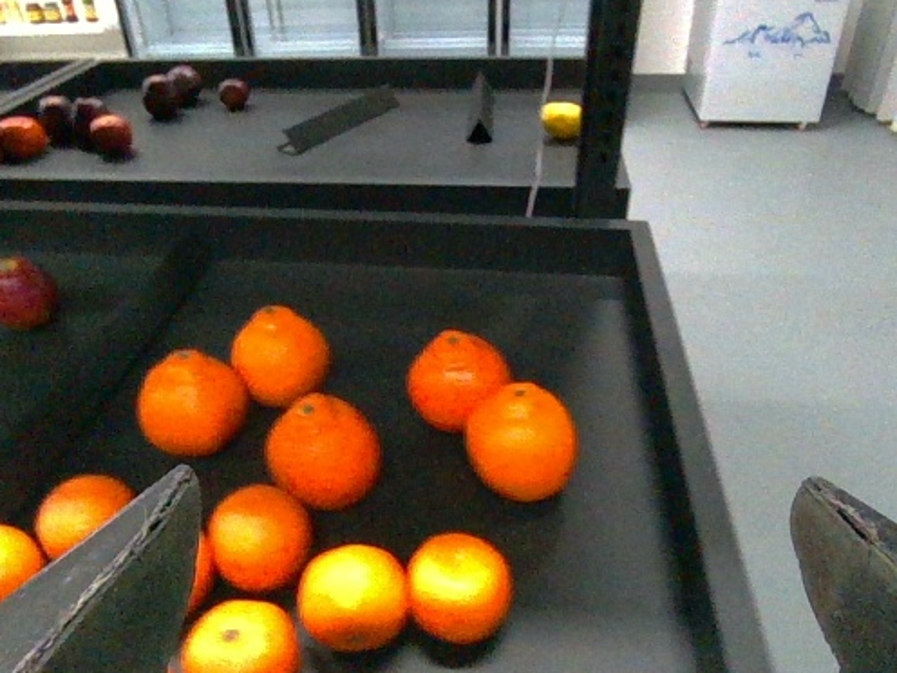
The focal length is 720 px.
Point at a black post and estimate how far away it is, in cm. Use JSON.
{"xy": [608, 56], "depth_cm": 84.3}
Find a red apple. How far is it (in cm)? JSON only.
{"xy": [17, 293], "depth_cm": 83.7}
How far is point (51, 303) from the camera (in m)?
0.866
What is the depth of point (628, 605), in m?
0.537
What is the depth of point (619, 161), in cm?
93.6
